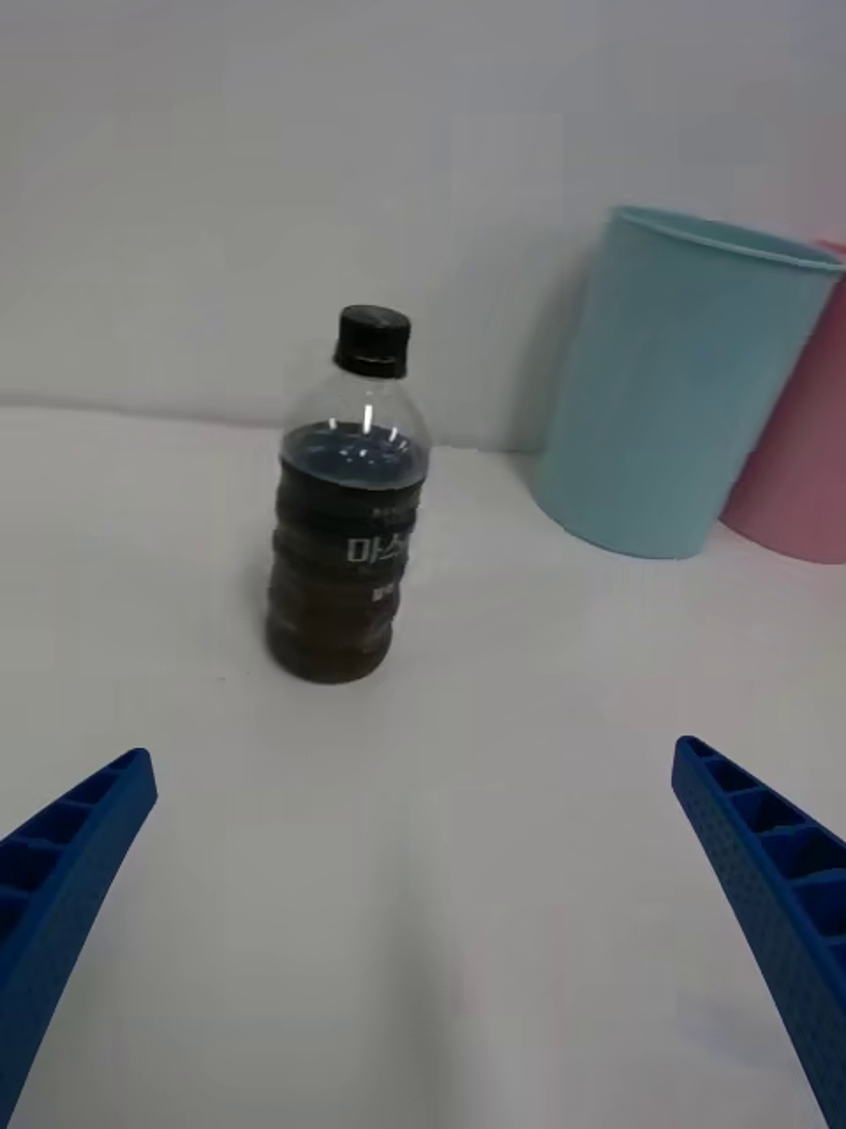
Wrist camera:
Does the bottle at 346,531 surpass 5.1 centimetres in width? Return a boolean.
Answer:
true
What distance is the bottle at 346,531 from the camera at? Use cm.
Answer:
approximately 30.5 centimetres
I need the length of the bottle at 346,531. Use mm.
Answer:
approximately 182 millimetres
